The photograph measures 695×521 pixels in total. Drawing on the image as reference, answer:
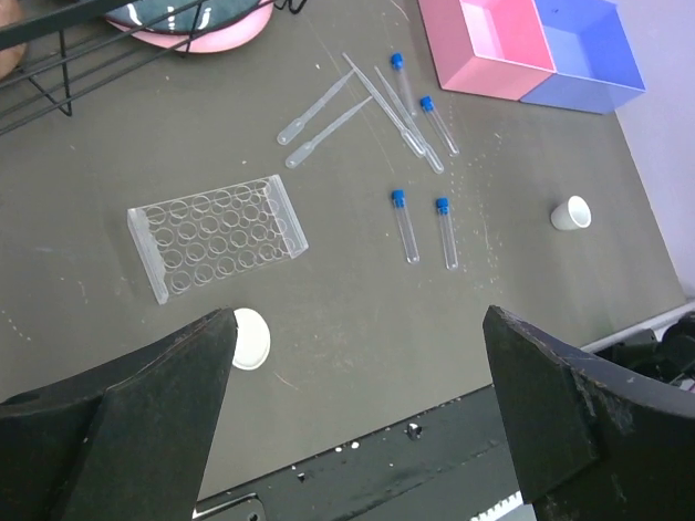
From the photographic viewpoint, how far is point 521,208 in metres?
0.591

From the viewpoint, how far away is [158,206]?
0.382 m

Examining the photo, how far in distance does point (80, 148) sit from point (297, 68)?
9.45 inches

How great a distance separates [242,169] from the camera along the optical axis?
426 mm

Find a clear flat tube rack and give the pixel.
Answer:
[217, 235]

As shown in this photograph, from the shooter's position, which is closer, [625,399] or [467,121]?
[625,399]

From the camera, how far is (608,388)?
77mm

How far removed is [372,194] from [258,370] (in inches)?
8.94

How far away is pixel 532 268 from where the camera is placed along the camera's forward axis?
57.1 cm

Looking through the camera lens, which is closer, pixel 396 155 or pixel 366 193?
pixel 366 193

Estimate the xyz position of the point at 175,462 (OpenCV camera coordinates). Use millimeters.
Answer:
(-41, 48, 103)

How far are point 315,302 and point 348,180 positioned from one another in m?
0.143

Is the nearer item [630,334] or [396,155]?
[396,155]

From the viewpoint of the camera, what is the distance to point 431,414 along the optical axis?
1.463ft

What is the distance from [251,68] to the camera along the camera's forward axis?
46.0cm

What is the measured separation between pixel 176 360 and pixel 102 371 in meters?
0.016

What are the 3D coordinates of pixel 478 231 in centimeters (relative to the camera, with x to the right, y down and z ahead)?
(16.6, -3.6, 54.4)

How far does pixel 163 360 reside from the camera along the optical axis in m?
0.097
